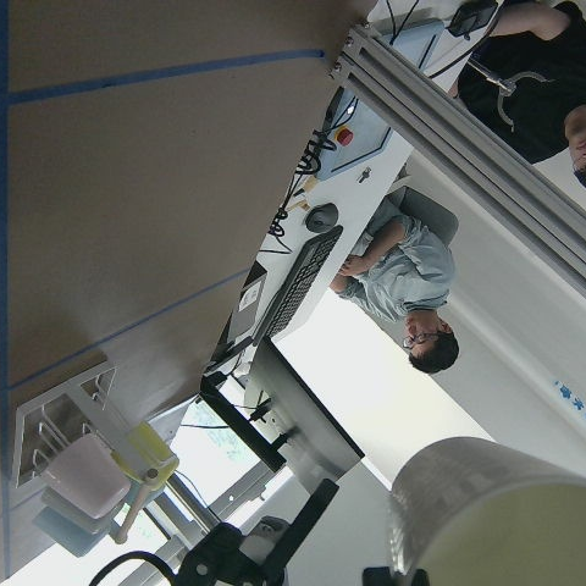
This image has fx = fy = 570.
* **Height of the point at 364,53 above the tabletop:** 0.035 meters
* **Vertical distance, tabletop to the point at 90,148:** 0.000 meters
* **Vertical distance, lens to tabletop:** 0.324 meters
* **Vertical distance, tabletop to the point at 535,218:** 0.293 meters
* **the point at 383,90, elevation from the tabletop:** 0.076 meters
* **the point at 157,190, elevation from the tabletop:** 0.000 meters
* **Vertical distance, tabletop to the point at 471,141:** 0.190 meters
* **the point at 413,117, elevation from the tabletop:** 0.123 meters
